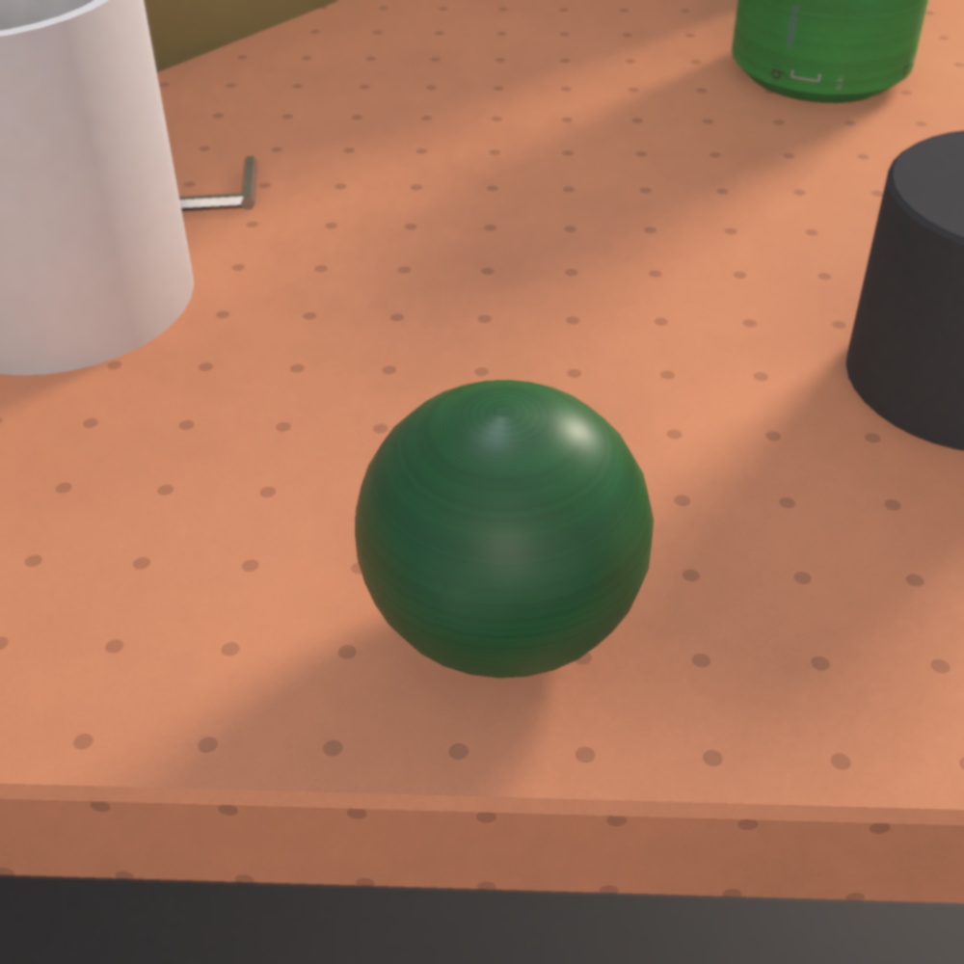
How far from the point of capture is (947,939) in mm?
1073

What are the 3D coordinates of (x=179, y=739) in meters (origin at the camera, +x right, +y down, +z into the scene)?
(-0.057, 0.049, 0.245)

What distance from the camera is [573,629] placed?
0.748 feet

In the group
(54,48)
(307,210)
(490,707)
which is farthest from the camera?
(307,210)

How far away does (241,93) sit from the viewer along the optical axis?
45.4cm

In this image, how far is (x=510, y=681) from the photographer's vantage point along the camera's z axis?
255 millimetres

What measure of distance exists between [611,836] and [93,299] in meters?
0.18

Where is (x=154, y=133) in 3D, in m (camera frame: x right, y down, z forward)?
(-0.081, -0.086, 0.321)

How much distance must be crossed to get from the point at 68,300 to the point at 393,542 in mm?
139

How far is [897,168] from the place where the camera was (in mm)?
299

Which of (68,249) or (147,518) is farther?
(68,249)

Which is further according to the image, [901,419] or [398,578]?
[901,419]

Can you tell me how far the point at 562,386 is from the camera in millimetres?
327

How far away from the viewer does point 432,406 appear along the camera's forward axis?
0.774 ft

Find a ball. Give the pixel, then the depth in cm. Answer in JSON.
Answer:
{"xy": [503, 528], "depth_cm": 21.8}

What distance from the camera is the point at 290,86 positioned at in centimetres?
45.8

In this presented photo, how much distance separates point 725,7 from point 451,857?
383 millimetres

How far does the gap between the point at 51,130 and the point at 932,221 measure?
19.7 cm
